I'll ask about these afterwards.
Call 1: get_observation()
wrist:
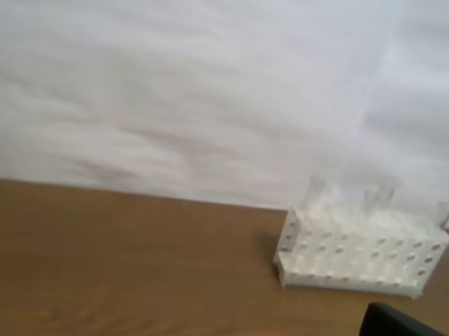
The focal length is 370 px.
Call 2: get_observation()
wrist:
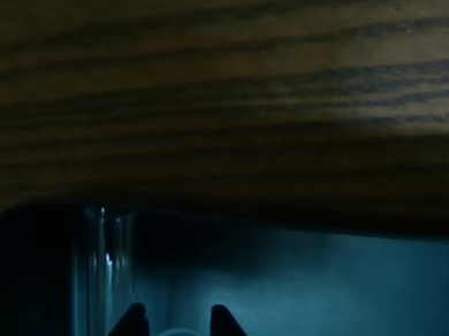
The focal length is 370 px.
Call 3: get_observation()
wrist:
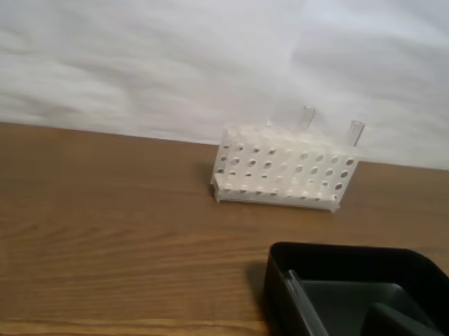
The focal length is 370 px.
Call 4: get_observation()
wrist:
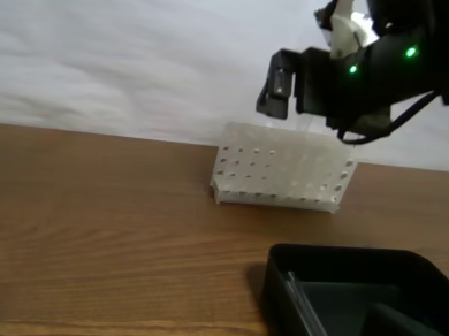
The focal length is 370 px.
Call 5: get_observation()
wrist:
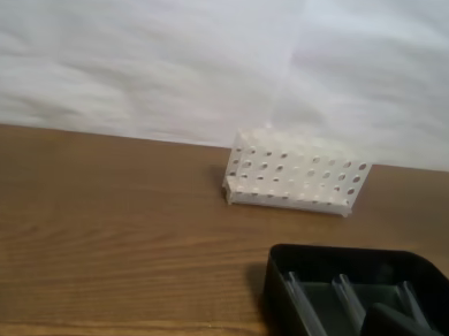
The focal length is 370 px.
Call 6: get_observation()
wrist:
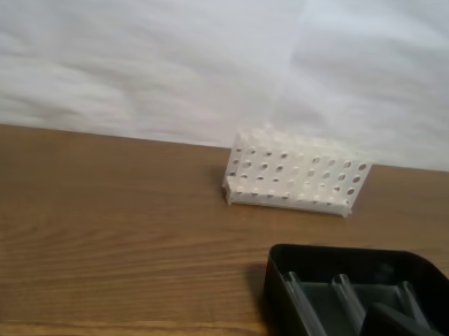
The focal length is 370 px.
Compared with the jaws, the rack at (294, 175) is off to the right.
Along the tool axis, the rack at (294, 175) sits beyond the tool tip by 0.38 metres.
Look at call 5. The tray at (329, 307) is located 0.31 metres from the end effector's fingertips.
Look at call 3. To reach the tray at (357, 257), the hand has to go right.
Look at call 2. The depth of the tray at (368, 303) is 0.13 metres.
